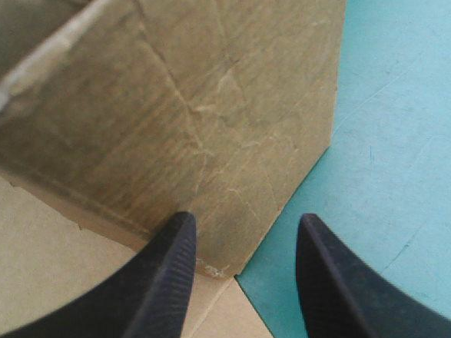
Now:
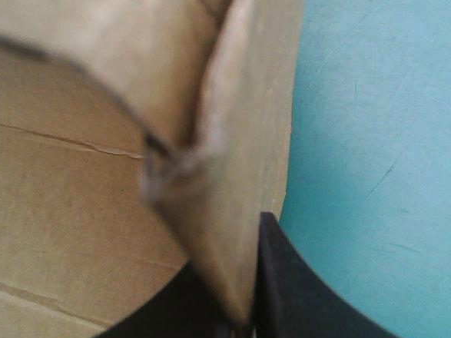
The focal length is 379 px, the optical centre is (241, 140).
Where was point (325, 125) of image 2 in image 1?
[336, 189]
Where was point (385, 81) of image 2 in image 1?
[402, 149]
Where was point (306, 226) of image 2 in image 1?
hidden
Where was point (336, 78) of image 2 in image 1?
[351, 142]
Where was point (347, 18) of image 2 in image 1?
[364, 86]
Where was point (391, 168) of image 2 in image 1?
[408, 244]
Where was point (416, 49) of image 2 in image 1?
[434, 121]
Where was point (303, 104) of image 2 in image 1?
[314, 165]
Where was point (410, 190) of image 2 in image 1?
[430, 271]
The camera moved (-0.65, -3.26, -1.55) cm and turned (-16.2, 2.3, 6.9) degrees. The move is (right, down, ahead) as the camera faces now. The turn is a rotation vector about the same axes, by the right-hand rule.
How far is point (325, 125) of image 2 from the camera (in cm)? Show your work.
In image 1: (336, 189)
Lens distortion: small
With the camera's turn undone = (336, 189) rotated by (16.2, -2.3, -6.9) degrees = (319, 70)
Disparity in y = 70 − 125 = -55 px
Pixels from centre = 70 − 140 = -70 px
Depth = (focal length × move down − pixels from centre × move ahead) / disparity = (379 × (-3.26) − (-70) × (-1.55)) / (-55) = (-1235.54 − 108.5) / (-55) = -1344.04 / (-55) = 24.4 cm
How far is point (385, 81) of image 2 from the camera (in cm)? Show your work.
In image 1: (402, 149)
Lens distortion: small
With the camera's turn undone = (402, 149) rotated by (16.2, -2.3, -6.9) degrees = (384, 21)
Disparity in y = 21 − 81 = -60 px
Pixels from centre = 21 − 140 = -119 px
Depth = (focal length × move down − pixels from centre × move ahead) / disparity = (379 × (-3.26) − (-119) × (-1.55)) / (-60) = (-1235.54 − 184.45) / (-60) = -1419.99 / (-60) = 23.7 cm
